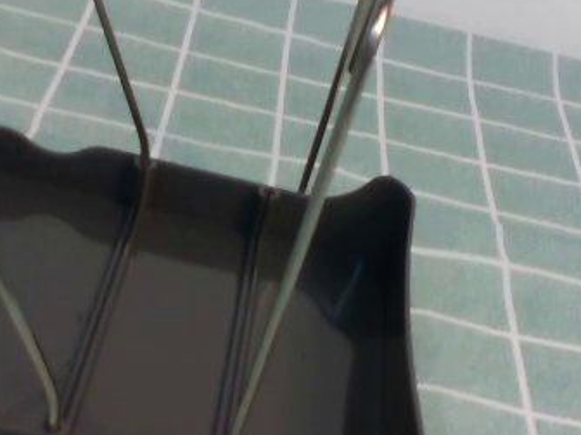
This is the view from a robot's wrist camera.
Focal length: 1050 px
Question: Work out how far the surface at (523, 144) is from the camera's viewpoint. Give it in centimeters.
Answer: 50.6cm

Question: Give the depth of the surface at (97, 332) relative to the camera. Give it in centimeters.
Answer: 34.3cm

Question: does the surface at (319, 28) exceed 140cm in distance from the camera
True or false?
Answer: false

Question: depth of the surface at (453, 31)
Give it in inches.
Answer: 22.7in

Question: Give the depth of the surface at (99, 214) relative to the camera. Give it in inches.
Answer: 15.3in

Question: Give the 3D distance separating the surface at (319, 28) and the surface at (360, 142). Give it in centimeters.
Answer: 10.6cm

